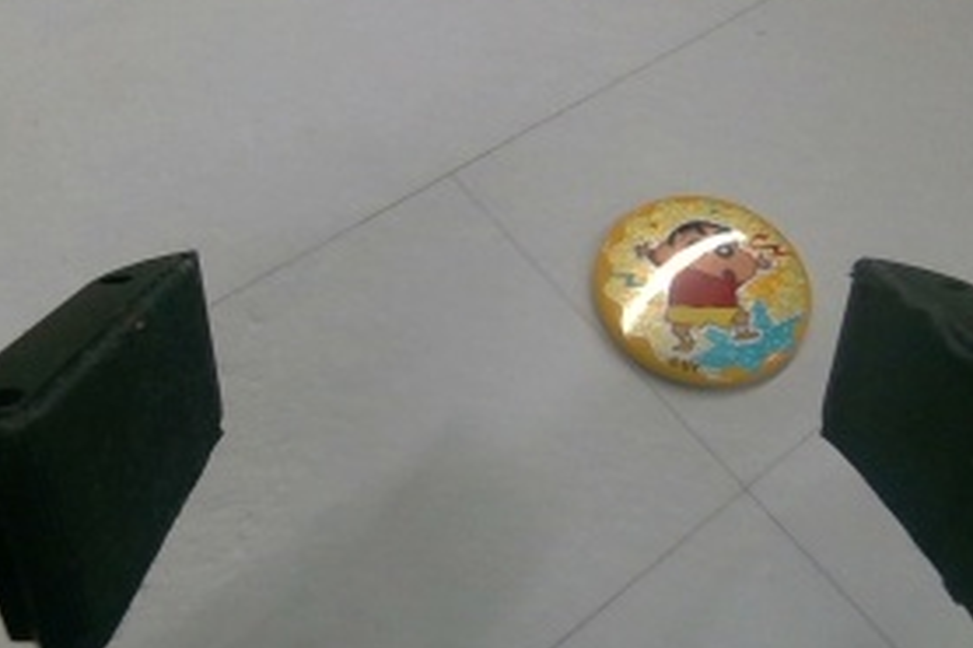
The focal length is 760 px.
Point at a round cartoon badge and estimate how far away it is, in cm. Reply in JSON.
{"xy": [701, 274], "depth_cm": 15.4}
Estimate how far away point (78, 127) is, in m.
0.18
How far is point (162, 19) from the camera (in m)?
0.20
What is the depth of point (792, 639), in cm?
12.7
